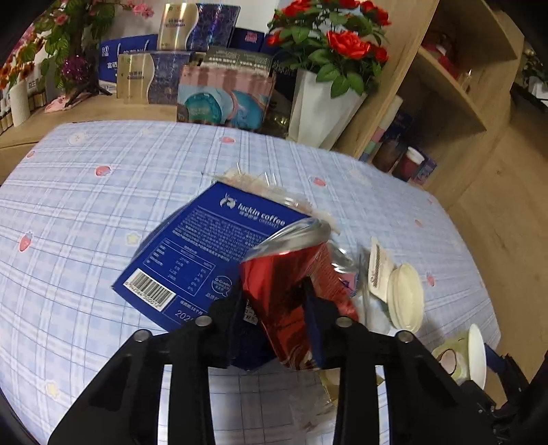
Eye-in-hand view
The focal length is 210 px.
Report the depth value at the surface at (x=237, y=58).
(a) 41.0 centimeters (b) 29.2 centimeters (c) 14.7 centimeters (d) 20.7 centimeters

(a)

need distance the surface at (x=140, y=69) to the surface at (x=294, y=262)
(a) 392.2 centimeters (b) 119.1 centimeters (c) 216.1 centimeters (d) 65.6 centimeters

(d)

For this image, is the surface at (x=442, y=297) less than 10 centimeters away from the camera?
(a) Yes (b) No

(b)

